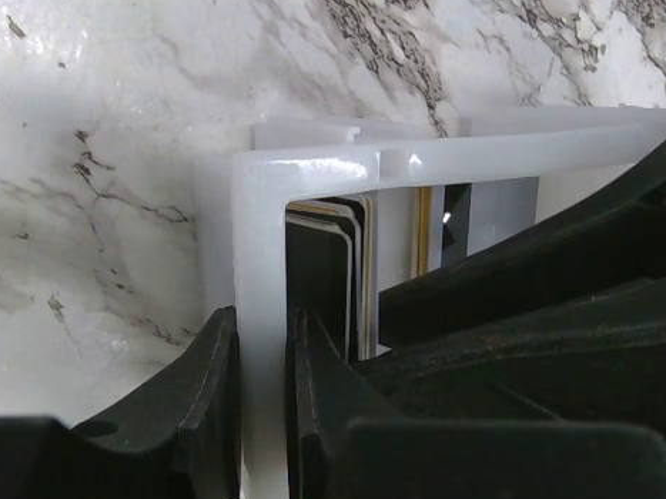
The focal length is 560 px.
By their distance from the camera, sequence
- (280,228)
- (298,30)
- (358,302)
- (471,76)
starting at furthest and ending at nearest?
1. (471,76)
2. (298,30)
3. (358,302)
4. (280,228)

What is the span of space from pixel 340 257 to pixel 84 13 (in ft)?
0.334

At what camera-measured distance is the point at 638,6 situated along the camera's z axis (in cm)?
26.7

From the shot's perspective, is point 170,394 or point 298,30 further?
point 298,30

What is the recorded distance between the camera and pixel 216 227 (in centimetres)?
19.0

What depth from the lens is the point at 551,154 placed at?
14.7 centimetres

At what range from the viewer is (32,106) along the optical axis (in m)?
0.155

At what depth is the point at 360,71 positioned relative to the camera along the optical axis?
8.04 inches

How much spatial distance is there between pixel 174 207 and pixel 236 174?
0.080 m

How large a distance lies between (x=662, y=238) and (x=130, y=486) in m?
0.143

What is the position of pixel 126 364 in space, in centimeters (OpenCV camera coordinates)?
(-7.1, 3.9, 18.6)

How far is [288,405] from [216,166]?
9.1 cm

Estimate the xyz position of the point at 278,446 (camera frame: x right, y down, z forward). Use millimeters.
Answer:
(-13, 47, 132)

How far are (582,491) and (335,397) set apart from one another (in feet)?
0.191

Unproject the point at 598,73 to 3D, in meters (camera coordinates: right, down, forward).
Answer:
(0.122, -0.081, 0.265)

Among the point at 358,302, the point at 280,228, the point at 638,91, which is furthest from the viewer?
the point at 638,91

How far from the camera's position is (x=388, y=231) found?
20.8cm

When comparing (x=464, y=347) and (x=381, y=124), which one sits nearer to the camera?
(x=464, y=347)

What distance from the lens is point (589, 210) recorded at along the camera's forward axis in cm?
15.0

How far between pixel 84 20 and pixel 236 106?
52 mm

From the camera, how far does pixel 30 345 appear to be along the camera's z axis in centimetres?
16.9

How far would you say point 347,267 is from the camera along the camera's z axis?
6.37 inches

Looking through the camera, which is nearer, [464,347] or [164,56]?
[464,347]
